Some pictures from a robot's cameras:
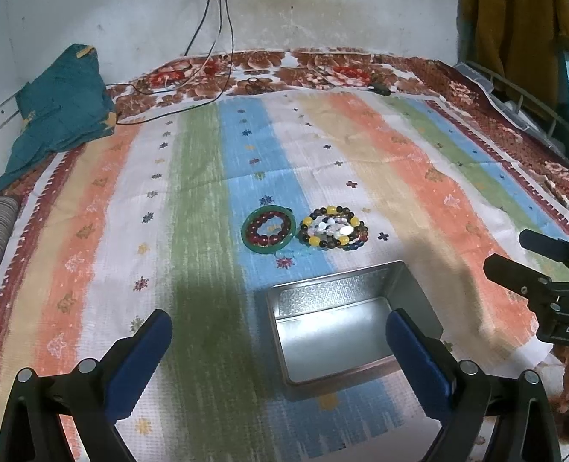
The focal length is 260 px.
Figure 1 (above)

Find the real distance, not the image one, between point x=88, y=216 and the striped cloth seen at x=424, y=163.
Between point x=88, y=216 and the striped cloth seen at x=424, y=163, the distance is 66.2 cm.
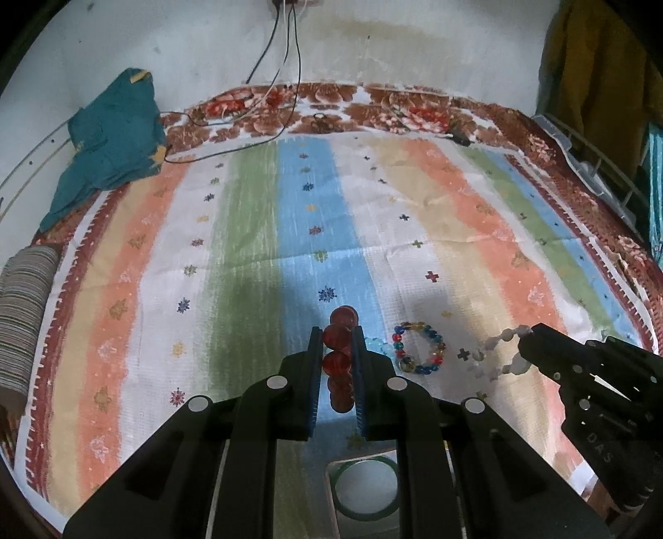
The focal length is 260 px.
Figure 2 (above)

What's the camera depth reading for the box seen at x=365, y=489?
Measured from the camera, the box seen at x=365, y=489 is 17.1 cm away.
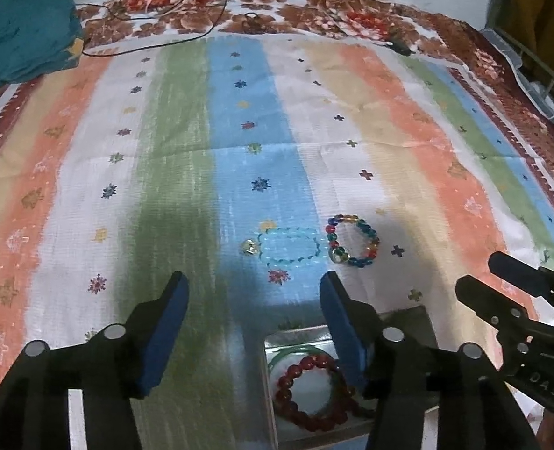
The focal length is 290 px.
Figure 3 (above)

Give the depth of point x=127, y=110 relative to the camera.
Point x=127, y=110 is at a depth of 39.0 cm.
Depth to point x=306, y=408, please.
The camera sees point x=306, y=408 at a depth of 21.2 cm.
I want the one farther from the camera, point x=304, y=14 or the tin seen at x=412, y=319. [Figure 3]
Looking at point x=304, y=14 and the tin seen at x=412, y=319, the one further back is point x=304, y=14.
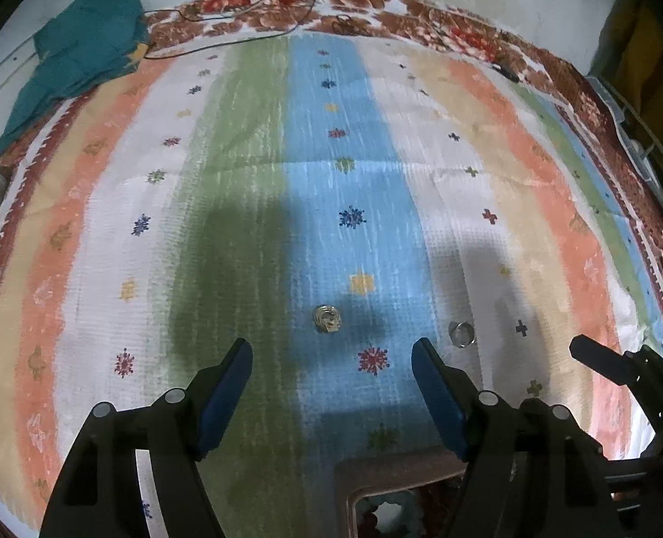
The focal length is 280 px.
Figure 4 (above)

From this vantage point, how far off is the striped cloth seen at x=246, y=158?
From the viewpoint of this photo, the striped cloth seen at x=246, y=158 is 24.6 cm away.
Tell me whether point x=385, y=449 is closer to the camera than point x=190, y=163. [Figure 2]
Yes
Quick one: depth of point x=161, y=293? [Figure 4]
Point x=161, y=293 has a depth from the camera of 17.9 cm.
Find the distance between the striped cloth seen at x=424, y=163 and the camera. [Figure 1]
The distance between the lens and the striped cloth seen at x=424, y=163 is 48.6 cm.
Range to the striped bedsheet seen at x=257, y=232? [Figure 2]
Seen from the camera, the striped bedsheet seen at x=257, y=232 lies at a depth of 37.3 cm.
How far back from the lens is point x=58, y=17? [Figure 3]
The camera is separated from point x=58, y=17 by 45.8 cm.
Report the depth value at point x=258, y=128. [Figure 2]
The depth of point x=258, y=128 is 60.9 cm.
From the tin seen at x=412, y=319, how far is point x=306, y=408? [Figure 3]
Between the tin seen at x=412, y=319 and point x=306, y=408, the distance is 11.7 cm.
